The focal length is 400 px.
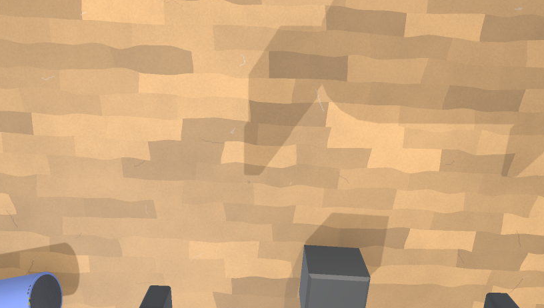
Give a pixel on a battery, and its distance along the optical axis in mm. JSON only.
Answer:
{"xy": [27, 294], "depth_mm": 185}

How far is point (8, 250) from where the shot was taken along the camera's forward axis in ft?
0.665

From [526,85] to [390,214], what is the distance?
0.084 meters

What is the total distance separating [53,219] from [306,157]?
0.418 ft

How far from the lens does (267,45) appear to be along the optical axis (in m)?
0.173

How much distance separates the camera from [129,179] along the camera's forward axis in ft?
0.628

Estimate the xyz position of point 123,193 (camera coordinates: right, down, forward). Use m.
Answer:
(-0.072, 0.019, 0.194)

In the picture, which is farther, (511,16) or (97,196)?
(97,196)

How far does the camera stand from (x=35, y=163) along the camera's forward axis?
0.620ft

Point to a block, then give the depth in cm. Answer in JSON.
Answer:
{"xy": [333, 280], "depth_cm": 17.6}

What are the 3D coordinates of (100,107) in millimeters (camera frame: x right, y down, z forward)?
(-77, -21, 181)

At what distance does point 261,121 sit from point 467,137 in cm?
9.6

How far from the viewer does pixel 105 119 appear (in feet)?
0.600

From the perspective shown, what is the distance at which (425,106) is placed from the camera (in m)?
0.181

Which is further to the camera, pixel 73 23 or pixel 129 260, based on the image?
pixel 129 260

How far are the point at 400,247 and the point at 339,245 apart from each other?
0.031 m

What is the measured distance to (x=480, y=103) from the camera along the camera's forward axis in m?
0.181

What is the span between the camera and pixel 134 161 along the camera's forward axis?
18.9 centimetres
